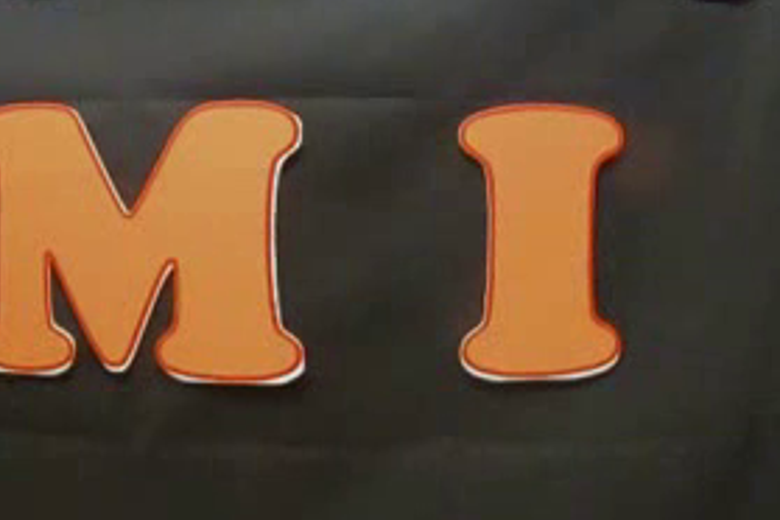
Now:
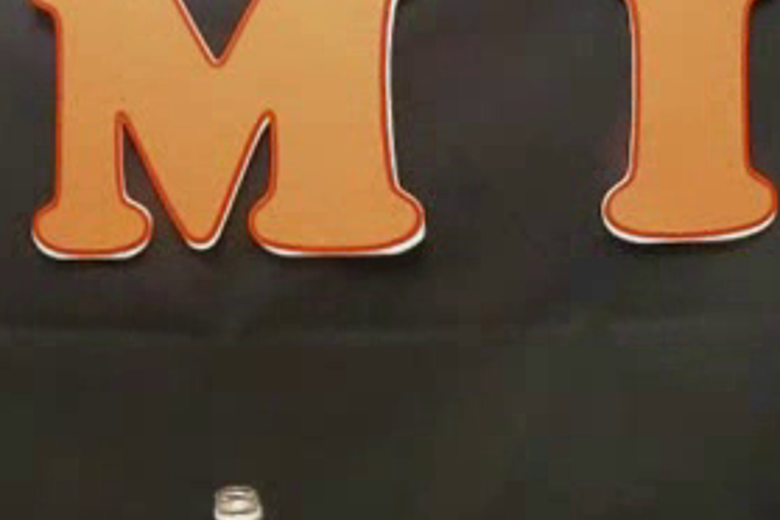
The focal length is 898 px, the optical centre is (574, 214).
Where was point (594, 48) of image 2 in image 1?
[454, 210]
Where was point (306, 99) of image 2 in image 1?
[203, 249]
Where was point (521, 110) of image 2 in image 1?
[386, 261]
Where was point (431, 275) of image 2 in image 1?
[310, 402]
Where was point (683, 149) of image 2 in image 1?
[534, 299]
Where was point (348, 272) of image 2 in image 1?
[239, 397]
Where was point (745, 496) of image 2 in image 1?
out of view
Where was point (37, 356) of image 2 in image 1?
out of view
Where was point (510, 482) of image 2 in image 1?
out of view
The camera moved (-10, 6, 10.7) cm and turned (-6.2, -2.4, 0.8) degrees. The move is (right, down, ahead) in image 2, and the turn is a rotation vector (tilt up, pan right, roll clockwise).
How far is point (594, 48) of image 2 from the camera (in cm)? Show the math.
Match in image 1: (454, 210)
Lens distortion: too large to triangulate
Estimated depth ≈ 75.5 cm
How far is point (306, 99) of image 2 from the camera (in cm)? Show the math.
Match in image 1: (203, 249)
Lens distortion: too large to triangulate
Estimated depth ≈ 72.0 cm
